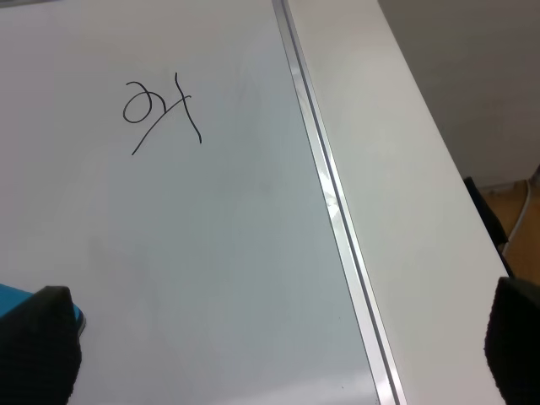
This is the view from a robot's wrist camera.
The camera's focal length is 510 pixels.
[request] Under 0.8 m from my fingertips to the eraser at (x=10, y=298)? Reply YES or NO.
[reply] YES.
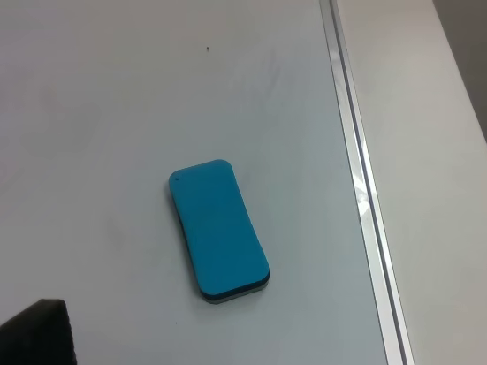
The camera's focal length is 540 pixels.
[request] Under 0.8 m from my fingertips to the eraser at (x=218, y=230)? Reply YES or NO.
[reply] YES.
